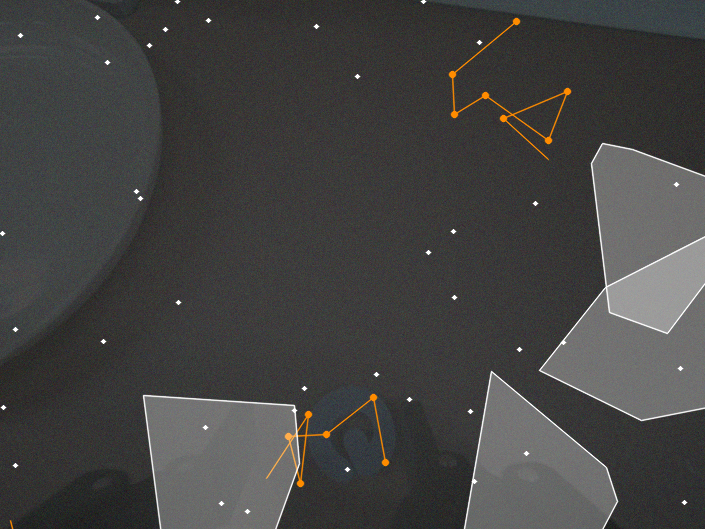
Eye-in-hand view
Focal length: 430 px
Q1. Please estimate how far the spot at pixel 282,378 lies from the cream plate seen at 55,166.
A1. around 14.9 cm

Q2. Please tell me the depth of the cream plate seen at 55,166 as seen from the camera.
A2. around 19.9 cm

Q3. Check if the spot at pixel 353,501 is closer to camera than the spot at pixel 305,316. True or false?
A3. true

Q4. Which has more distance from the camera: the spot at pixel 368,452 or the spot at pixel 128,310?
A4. the spot at pixel 128,310

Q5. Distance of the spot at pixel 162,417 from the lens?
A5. around 16.5 cm

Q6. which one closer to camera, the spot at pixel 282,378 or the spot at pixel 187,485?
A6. the spot at pixel 187,485

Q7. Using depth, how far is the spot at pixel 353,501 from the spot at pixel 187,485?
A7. around 6.8 cm

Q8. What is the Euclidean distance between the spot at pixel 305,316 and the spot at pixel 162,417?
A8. around 6.8 cm

